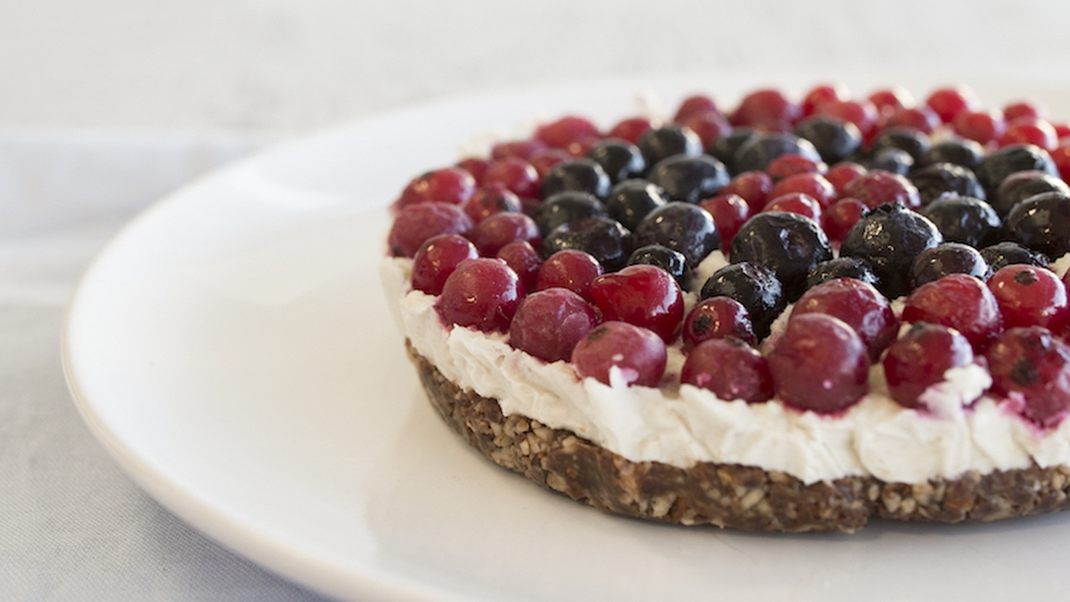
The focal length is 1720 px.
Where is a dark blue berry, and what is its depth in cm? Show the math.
Location: (782, 247)
Edges: (736, 233), (830, 258)
Span in pixels = sqrt((830 - 736)**2 + (258 - 233)**2) = 97 px
Physical span ~ 1.0 cm
Distance = focal length * physical span / span in pixels = 1720 * 1.0 / 97 = 17.7 cm
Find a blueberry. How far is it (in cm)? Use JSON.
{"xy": [891, 243], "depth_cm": 18.2}
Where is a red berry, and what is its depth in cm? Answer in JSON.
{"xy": [818, 364], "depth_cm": 16.2}
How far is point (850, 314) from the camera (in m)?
0.169
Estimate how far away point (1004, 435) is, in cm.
16.5
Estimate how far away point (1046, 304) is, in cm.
17.0
